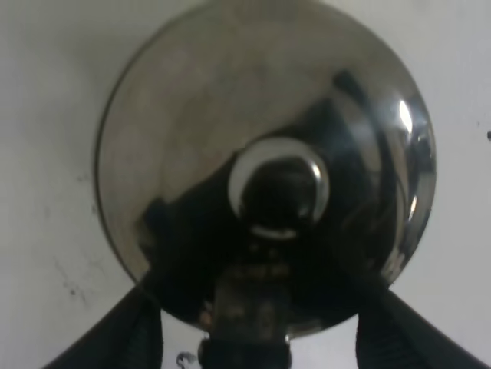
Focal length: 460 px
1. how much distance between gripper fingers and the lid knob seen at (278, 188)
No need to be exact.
The lid knob seen at (278, 188) sits 4 cm from the gripper's fingertips.
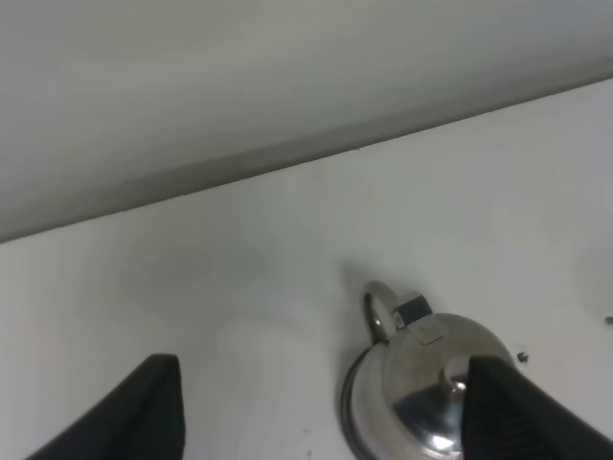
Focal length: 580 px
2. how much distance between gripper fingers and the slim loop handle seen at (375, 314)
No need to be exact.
The slim loop handle seen at (375, 314) sits 27 cm from the gripper's fingertips.
